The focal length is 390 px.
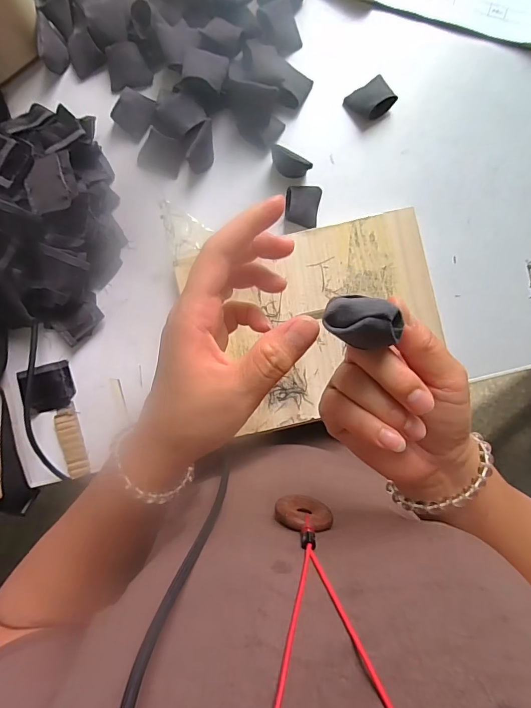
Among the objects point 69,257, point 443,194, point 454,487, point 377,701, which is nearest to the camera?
point 377,701

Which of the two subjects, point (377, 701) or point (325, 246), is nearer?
point (377, 701)

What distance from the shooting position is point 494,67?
0.413 metres

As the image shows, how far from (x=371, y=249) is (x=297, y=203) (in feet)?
0.288

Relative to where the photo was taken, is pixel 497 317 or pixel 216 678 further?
pixel 497 317

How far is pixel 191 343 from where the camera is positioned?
0.659 ft

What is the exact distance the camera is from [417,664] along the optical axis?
0.173 meters

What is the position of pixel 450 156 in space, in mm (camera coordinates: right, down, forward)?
(196, -209, 413)

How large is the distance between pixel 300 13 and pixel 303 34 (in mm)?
22

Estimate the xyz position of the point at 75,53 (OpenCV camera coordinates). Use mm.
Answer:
(-199, -314, 408)

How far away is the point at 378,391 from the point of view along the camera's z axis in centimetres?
20.3

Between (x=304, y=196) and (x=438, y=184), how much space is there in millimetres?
145

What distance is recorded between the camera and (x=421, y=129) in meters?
0.414

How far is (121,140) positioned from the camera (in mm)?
415

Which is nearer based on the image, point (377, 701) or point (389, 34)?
point (377, 701)

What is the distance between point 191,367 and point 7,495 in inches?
13.44

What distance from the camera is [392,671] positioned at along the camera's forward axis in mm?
171

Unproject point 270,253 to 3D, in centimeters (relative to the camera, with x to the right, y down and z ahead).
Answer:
(0.3, -5.9, 22.8)

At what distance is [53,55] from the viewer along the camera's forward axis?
0.391 meters

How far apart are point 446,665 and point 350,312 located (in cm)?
16.1

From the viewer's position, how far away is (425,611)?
0.619 feet

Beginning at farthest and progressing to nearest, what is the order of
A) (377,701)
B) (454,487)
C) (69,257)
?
(69,257)
(454,487)
(377,701)

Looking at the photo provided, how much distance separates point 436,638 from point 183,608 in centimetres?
11.9
